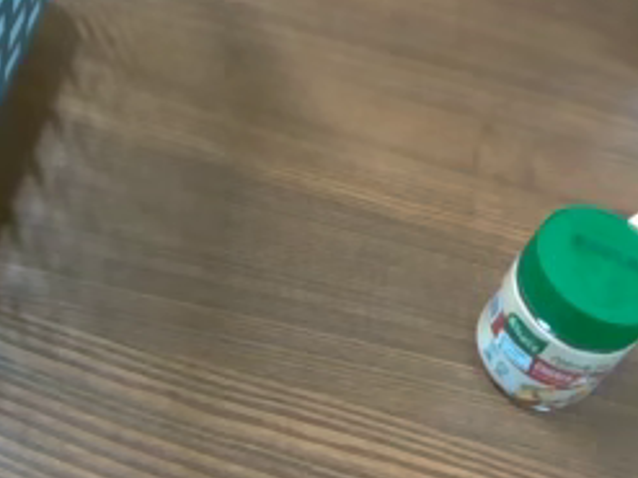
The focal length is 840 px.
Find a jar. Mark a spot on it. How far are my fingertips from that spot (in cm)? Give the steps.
Where the fingertips would meet: pixel (383, 434), depth ~ 9.5 cm
Jar: pixel (577, 306), depth ~ 36.0 cm
Forward = object depth - fingertip depth = 36.0 - 9.5 = 26.5 cm
Right of the fingertips ~ 8.1 cm
Down from the fingertips ~ 3.9 cm
Total distance = sqrt(forward**2 + right**2 + down**2) = sqrt(26.5**2 + 8.1**2 + 3.9**2) = 28.0 cm
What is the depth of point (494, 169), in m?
0.528
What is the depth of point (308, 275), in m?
0.437
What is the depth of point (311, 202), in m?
0.470
